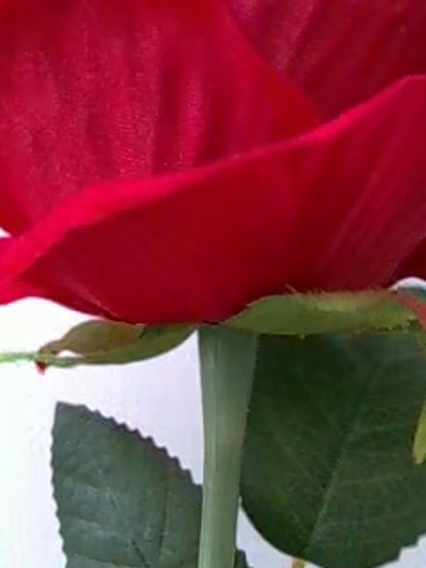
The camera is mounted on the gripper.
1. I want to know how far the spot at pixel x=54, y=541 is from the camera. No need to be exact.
7in
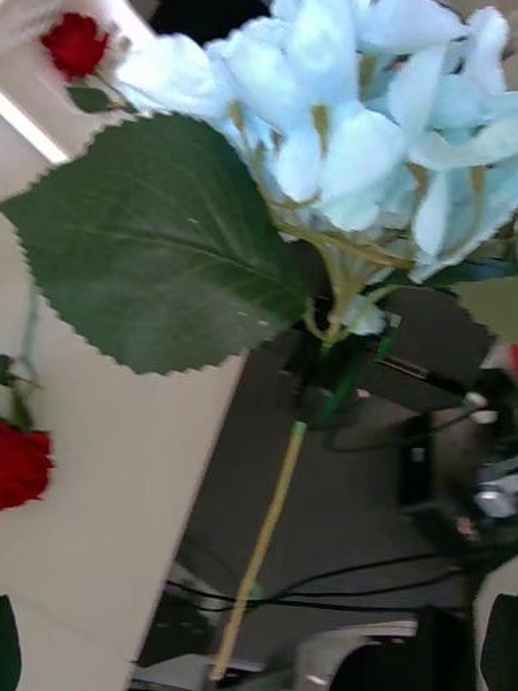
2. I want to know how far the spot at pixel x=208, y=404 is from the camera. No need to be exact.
29in
